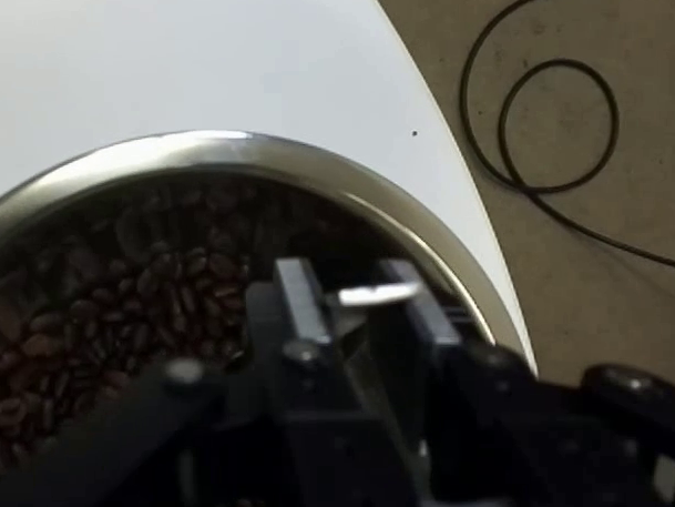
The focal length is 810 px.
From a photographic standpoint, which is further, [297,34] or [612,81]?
[612,81]

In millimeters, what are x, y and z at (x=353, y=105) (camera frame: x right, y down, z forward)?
(5, -55, 305)

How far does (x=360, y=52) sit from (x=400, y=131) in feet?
0.11

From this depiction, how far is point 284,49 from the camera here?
29.2 cm

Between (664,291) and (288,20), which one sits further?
(664,291)

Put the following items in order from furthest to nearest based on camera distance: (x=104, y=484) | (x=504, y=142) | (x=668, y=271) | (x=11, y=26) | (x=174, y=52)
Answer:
(x=668, y=271) > (x=504, y=142) > (x=174, y=52) > (x=11, y=26) > (x=104, y=484)

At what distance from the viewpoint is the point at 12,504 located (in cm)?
8.9

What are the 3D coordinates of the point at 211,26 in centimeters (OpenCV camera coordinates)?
(-4.4, -8.0, 28.1)

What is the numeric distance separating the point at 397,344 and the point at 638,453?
44mm

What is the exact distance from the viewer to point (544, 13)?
1.25m

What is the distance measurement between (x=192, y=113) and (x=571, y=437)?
0.20 meters

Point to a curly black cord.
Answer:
[464,99]

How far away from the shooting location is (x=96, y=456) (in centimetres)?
9.9

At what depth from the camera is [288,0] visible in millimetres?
292

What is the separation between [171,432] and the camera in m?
0.10

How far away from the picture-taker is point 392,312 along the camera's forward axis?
0.16m

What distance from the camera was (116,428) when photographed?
0.10 meters

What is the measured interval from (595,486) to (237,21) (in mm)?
223
